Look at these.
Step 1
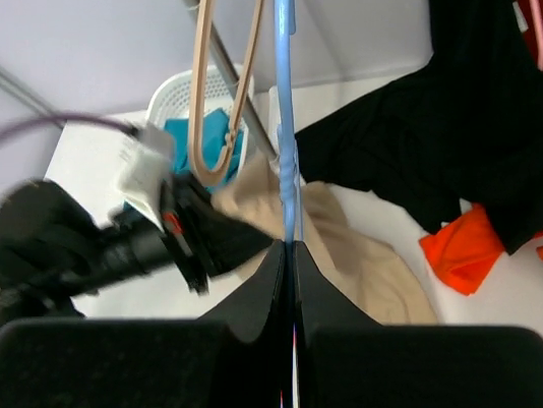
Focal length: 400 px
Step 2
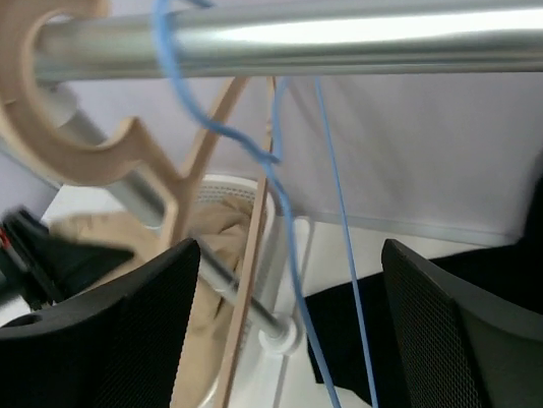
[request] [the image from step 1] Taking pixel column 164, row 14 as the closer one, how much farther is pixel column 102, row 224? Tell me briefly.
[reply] Estimated 15.5 cm.
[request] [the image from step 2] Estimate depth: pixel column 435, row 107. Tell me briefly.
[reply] Roughly 39.1 cm from the viewpoint.
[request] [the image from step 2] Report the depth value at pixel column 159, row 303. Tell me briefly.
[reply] It's roughly 11.0 cm from the lens.
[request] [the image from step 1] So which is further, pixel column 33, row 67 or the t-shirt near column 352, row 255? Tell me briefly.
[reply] That would be pixel column 33, row 67.
